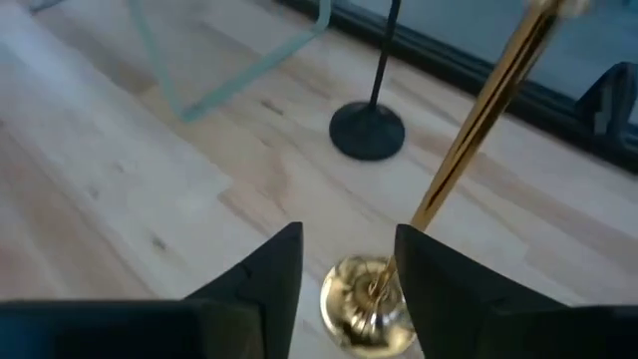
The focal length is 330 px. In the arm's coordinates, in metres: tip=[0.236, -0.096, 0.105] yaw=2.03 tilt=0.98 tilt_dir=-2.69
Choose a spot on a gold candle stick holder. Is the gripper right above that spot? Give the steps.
Gold candle stick holder: pixel (364, 309)
Spot straight below the gripper: (334, 318)
Gap right in the picture: about 0.019 m
Gap up in the picture: about 0.005 m
Picture right, in the arm's axes = (cos(yaw), sin(yaw)) = (cos(2.03), sin(2.03)) = (-0.443, 0.896)
Picture up, in the arm's axes = (-sin(yaw), cos(yaw)) = (-0.896, -0.443)
Move = gap right * picture right + gap up * picture up = 0.019 * (-0.443, 0.896) + 0.005 * (-0.896, -0.443) = (-0.013, 0.015) m
Target = tip + move = (0.236, -0.096) + (-0.013, 0.015) = (0.223, -0.081) m
Length of the move = sqrt((-0.013)^2 + 0.015^2) = 0.01985 m
Lined up (within 0.02 m)? 0.01985 < 0.02, so yes
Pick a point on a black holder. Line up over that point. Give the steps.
Black holder: pixel (366, 126)
Spot straight below the gripper: (334, 318)
Gap right in the picture: about 0.031 m
Gap up in the picture: about 0.158 m
Picture right, in the arm's axes = (cos(yaw), sin(yaw)) = (cos(2.03), sin(2.03)) = (-0.443, 0.896)
Picture up, in the arm's axes = (-sin(yaw), cos(yaw)) = (-0.896, -0.443)
Move = gap right * picture right + gap up * picture up = 0.031 * (-0.443, 0.896) + 0.158 * (-0.896, -0.443) = (-0.155, -0.042) m
Target = tip + move = (0.236, -0.096) + (-0.155, -0.042) = (0.081, -0.138) m
Length of the move = sqrt((-0.155)^2 + (-0.042)^2) = 0.161 m
Lined up already (within 0.02 m)? 0.161 >= 0.02, so no
